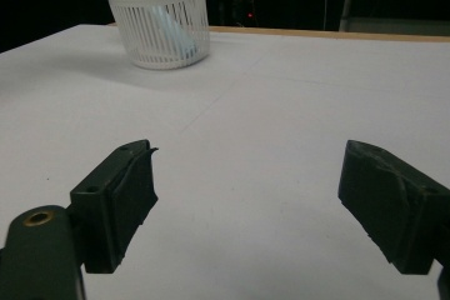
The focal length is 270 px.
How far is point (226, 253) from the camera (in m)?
0.15
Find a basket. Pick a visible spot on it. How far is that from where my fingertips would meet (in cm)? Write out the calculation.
Where the fingertips would meet: at (246, 165), depth ~ 11.2 cm
Basket: at (163, 30), depth ~ 32.6 cm
Forward = object depth - fingertip depth = 32.6 - 11.2 = 21.4 cm
Right of the fingertips ~ -8.3 cm
Down from the fingertips ~ -15.0 cm
Distance = sqrt(forward**2 + right**2 + down**2) = sqrt(21.4**2 + (-8.3)**2 + (-15.0)**2) = 27.4 cm
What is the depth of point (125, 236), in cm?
7.7
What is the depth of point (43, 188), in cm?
20.8
